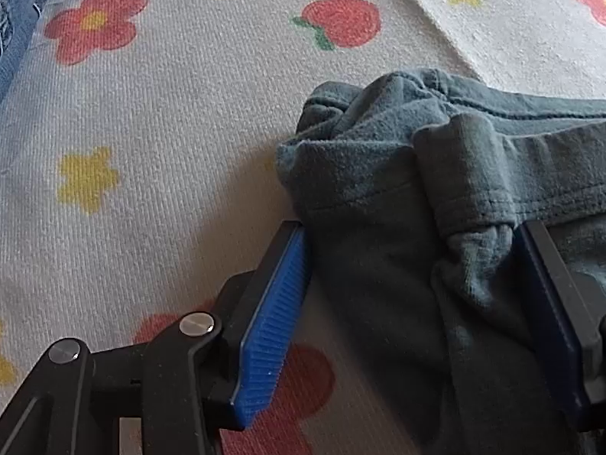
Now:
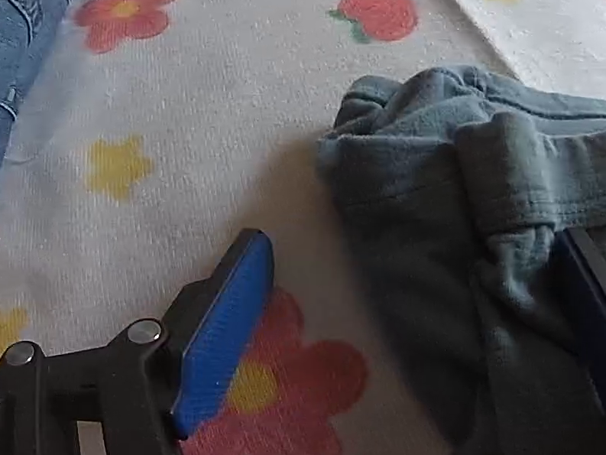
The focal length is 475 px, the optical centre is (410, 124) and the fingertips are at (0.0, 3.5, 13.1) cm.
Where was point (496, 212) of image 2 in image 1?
[455, 212]
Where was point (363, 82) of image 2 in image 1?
[324, 88]
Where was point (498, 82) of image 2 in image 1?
[460, 85]
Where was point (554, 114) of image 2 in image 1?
[517, 114]
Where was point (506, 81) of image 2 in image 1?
[468, 83]
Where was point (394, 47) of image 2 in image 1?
[357, 53]
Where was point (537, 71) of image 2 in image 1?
[501, 72]
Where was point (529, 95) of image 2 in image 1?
[492, 96]
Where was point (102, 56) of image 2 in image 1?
[71, 68]
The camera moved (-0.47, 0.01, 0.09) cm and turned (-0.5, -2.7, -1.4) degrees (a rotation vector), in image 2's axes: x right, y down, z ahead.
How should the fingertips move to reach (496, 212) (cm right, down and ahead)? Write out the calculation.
Match in image 1: (455, 212)
Lens distortion: small
Corrected for the turn = (455, 212) rotated by (0.5, 2.7, 1.4) degrees = (475, 210)
Parallax in x = 475 − 496 = -21 px
Pixels from centre = 475 − 410 = 65 px
Depth = (focal length × move right − pixels from centre × move ahead) ÷ parallax = (475 × (-0.47) − 65 × 0.09) ÷ (-21) = (-223.25 − 5.85) ÷ (-21) = -229.1 ÷ (-21) = 10.9 cm
Right of the camera = (x − centre x) × depth ÷ focal length = (496 − 410) × 10.9 ÷ 475 = 2.0 cm
Down from the camera = (y − centre y) × depth ÷ focal length = (212 − 124) × 10.9 ÷ 475 = 2.0 cm
From the fingertips = (right, down, depth) − fingertips = (2.0, 2.0, 10.9) − (0.0, 3.5, 13.1) = (2.0, -1.5, -2.2) cm
Would the fingertips close on that exact spot? no
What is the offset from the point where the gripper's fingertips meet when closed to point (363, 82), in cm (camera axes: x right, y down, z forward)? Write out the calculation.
Match in image 1: (324, 88)
Lens distortion: small
Corrected for the turn = (324, 88) rotated by (0.5, 2.7, 1.4) degrees = (348, 82)
Parallax in x = 348 − 363 = -15 px
Pixels from centre = 348 − 410 = -62 px
Depth = (focal length × move right − pixels from centre × move ahead) ÷ parallax = (475 × (-0.47) − (-62) × 0.09) ÷ (-15) = (-223.25 − (-5.58)) ÷ (-15) = -217.67 ÷ (-15) = 14.5 cm
Right of the camera = (x − centre x) × depth ÷ focal length = (363 − 410) × 14.5 ÷ 475 = -1.4 cm
Down from the camera = (y − centre y) × depth ÷ focal length = (82 − 124) × 14.5 ÷ 475 = -1.3 cm
From the fingertips = (right, down, depth) − fingertips = (-1.4, -1.3, 14.5) − (0.0, 3.5, 13.1) = (-1.4, -4.8, 1.4) cm
Would the fingertips close on that exact spot? no
